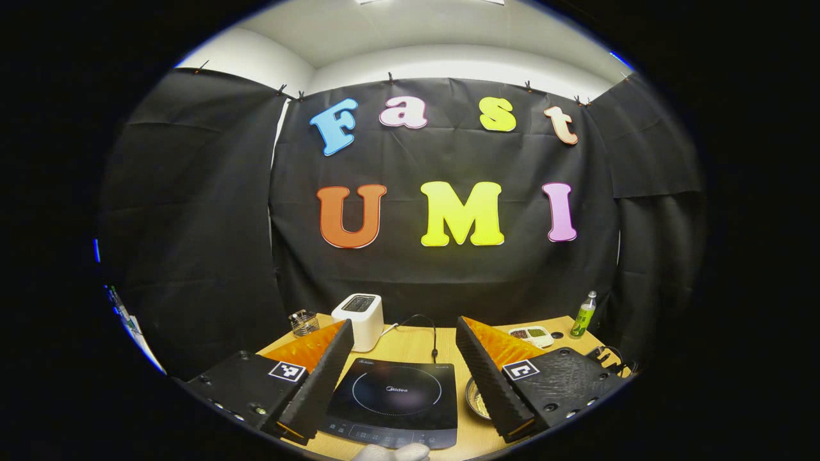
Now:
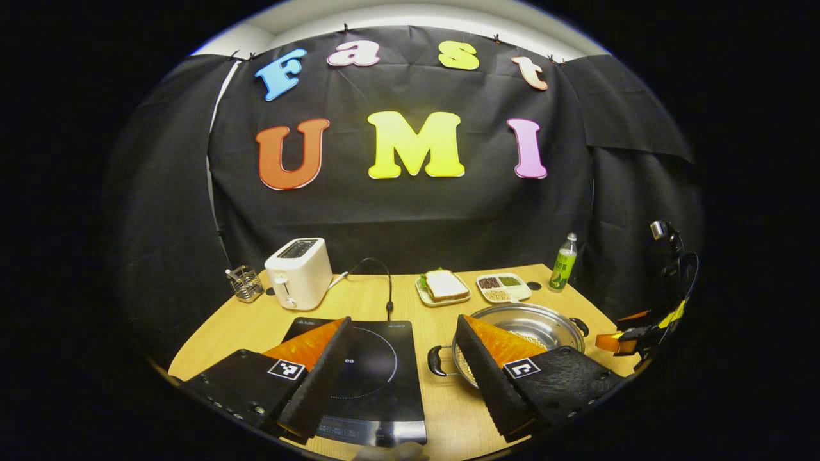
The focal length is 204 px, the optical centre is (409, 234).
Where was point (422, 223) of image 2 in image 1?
[466, 284]
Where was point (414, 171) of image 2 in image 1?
[460, 241]
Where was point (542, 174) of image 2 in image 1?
[572, 236]
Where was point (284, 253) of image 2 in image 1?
[346, 306]
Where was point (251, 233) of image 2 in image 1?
[308, 280]
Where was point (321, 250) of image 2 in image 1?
[379, 306]
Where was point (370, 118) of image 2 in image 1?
[423, 187]
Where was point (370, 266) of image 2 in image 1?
[419, 320]
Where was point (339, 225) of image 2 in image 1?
[392, 284]
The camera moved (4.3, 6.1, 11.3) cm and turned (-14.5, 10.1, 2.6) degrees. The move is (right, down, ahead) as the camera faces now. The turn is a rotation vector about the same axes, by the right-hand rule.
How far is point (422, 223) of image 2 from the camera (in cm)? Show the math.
Same point in image 1: (466, 284)
Lens distortion: too large to triangulate
Depth by eye ≈ 72.1 cm
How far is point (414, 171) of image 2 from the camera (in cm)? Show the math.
Same point in image 1: (460, 241)
Lens distortion: too large to triangulate
Depth by eye ≈ 67.7 cm
